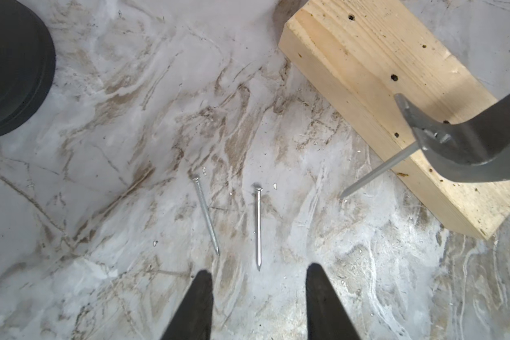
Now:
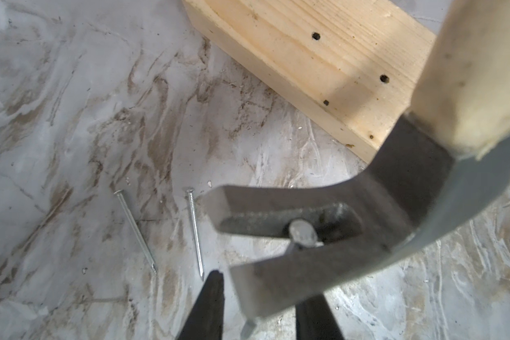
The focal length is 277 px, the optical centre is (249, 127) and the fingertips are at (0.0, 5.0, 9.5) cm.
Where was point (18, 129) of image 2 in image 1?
[114, 108]
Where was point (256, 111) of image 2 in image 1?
[323, 130]
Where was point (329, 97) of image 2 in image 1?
[400, 131]
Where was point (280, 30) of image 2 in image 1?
[365, 67]
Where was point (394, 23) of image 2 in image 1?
[459, 79]
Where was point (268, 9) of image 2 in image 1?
[357, 47]
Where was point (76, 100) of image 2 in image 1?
[168, 92]
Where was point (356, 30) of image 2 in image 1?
[427, 79]
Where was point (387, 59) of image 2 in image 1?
[450, 108]
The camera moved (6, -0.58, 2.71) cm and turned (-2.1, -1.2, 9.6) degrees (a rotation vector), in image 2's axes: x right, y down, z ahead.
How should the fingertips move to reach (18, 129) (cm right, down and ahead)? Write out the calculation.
In image 1: (114, 108)
Lens distortion: small
Without the rotation = (114, 108) rotated by (2.1, 1.2, -9.6) degrees = (119, 120)
Parallax in x = 119 - 18 = 101 px
Pixels from centre = 119 - 249 = -130 px
Depth = (focal length * move right - pixels from centre * move ahead) / parallax = (277 * 6 - (-130) * 2.71) / 101 = (1662 - (-352.3)) / 101 = 2014.3 / 101 = 19.9 cm
Right of the camera = (x - centre x) * depth / focal length = (18 - 249) * 19.9 / 277 = -16.6 cm
Down from the camera = (y - centre y) * depth / focal length = (129 - 127) * 19.9 / 277 = 0.1 cm
From the fingertips = (right, down, depth) - fingertips = (-16.6, 0.1, 19.9) - (0.0, 5.0, 9.5) = (-16.6, -4.9, 10.4) cm
Between the fingers? no
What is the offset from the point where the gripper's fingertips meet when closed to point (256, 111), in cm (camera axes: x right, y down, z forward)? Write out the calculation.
In image 1: (323, 130)
Lens distortion: small
Without the rotation = (323, 130) rotated by (2.1, 1.2, -9.6) degrees = (328, 107)
Parallax in x = 328 - 256 = 72 px
Pixels from centre = 328 - 249 = 79 px
Depth = (focal length * move right - pixels from centre * move ahead) / parallax = (277 * 6 - 79 * 2.71) / 72 = (1662 - 214.09) / 72 = 1447.91 / 72 = 20.1 cm
Right of the camera ≈ 0.5 cm
Down from the camera ≈ -1.0 cm
From the fingertips = (right, down, depth) - fingertips = (0.5, -1.0, 20.1) - (0.0, 5.0, 9.5) = (0.5, -6.0, 10.6) cm
Between the fingers? no
